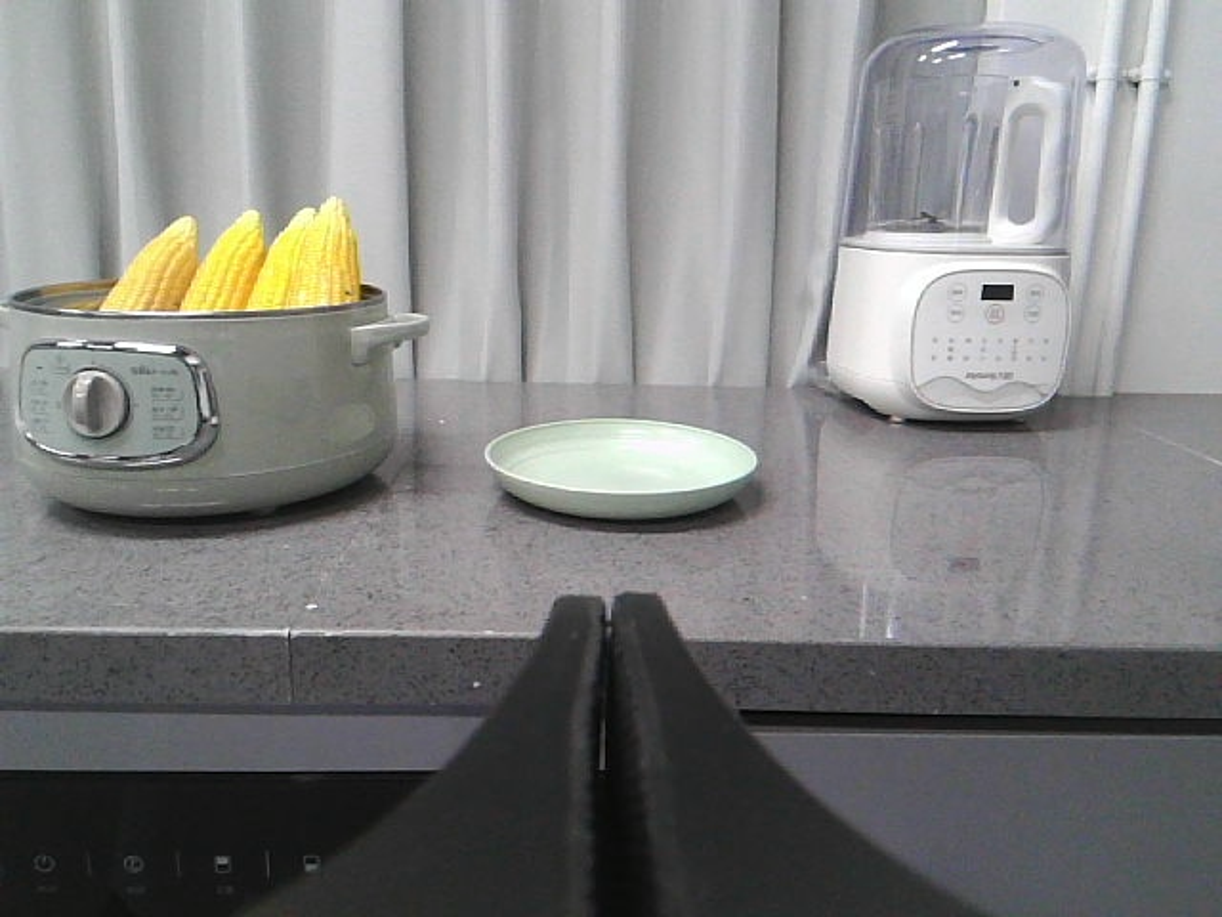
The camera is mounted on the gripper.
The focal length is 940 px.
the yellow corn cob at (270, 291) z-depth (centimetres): 70.7
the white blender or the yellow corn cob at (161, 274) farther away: white blender
